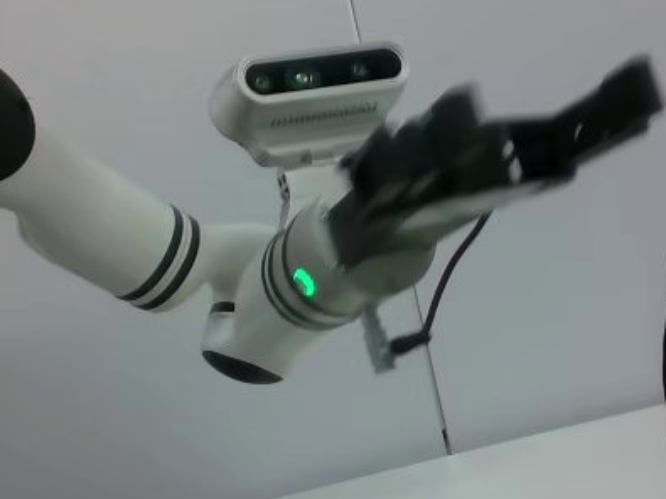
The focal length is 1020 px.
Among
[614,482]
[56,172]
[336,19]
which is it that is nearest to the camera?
[56,172]

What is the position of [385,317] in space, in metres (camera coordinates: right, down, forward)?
(0.045, 0.059, 0.880)

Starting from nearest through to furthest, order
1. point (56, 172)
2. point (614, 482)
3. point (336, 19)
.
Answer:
point (56, 172) → point (614, 482) → point (336, 19)

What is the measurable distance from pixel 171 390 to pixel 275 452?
4.13 inches

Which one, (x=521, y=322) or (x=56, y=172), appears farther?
(x=521, y=322)

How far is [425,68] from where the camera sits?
0.862m

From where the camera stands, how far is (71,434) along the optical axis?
2.836ft

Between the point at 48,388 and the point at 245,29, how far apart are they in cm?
34.0

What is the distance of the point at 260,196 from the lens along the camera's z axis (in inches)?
33.88

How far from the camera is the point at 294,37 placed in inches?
33.50

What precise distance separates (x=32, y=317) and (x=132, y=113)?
188mm

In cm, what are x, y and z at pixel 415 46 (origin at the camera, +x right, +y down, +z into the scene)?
(6.9, -17.0, 86.0)

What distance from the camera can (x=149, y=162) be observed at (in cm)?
85.0

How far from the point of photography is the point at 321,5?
2.788 feet

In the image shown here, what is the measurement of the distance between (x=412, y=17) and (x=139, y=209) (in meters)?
0.402

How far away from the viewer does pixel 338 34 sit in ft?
2.799

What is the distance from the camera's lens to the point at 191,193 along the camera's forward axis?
856mm

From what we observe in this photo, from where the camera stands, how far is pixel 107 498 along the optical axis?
871mm

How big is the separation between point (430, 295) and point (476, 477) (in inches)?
6.55

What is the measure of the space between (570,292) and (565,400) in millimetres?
97

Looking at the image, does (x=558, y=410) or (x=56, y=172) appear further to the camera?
(x=558, y=410)

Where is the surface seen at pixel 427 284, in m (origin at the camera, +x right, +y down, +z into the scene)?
(0.082, 0.030, 0.881)

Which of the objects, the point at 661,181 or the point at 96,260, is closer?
the point at 96,260
